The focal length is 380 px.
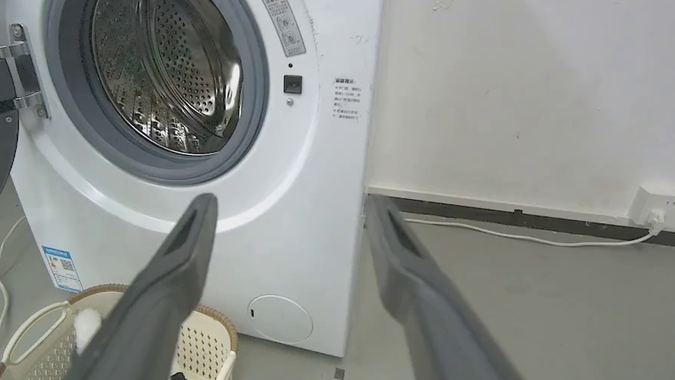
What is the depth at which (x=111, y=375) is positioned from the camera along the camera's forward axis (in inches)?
2.23

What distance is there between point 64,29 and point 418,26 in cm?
70.3

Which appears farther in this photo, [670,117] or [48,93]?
[670,117]

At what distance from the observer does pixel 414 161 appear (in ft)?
3.338

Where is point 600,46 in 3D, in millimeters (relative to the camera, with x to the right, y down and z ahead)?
(548, -301, 839)

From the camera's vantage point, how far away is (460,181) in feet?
3.356

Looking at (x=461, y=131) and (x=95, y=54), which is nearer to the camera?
(x=95, y=54)

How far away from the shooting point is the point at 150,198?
0.556 metres

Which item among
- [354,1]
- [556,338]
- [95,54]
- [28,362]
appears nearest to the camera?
[354,1]

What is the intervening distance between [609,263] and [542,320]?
302mm

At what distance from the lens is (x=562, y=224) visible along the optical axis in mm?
1035

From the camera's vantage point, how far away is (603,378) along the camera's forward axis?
681 mm

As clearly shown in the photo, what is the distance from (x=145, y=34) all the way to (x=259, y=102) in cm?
36.7

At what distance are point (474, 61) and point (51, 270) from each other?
1.017 metres

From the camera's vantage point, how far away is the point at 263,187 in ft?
1.677

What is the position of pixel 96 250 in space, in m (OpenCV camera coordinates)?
(-0.433, 0.110, 0.611)

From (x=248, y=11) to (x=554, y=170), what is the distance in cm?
85.9

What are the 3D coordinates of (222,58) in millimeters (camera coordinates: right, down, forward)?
(-254, -291, 787)

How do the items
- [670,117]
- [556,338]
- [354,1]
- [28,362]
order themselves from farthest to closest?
[670,117] > [556,338] > [28,362] > [354,1]

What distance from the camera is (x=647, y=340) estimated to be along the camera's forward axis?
760 millimetres

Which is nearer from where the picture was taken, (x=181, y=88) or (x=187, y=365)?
(x=187, y=365)

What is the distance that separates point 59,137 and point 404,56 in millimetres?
737

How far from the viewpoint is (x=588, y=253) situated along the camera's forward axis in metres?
0.989
